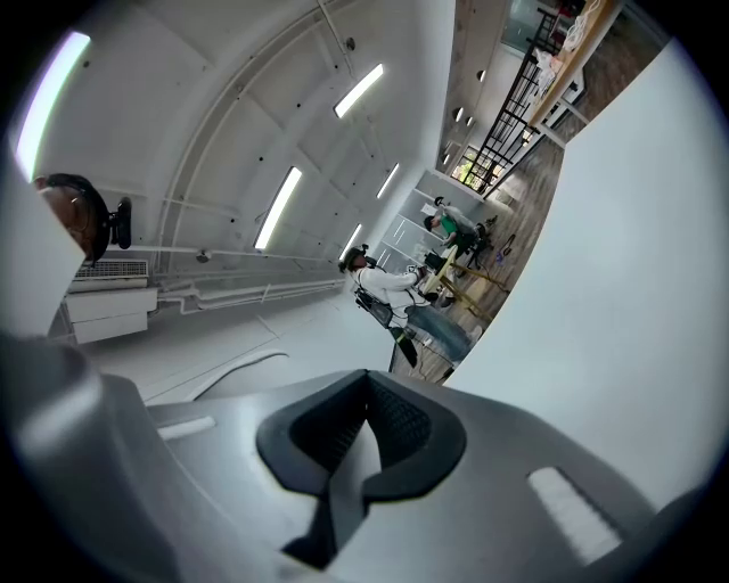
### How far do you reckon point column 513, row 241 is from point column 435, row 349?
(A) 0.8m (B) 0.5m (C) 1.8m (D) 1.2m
C

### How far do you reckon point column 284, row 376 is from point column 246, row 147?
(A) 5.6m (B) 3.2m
B

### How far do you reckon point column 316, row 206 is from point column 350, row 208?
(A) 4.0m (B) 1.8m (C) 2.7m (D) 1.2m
B

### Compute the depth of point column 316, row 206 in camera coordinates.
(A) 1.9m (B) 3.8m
B

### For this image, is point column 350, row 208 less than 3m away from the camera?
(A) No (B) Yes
A

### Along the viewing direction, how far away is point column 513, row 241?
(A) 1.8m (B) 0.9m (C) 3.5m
A

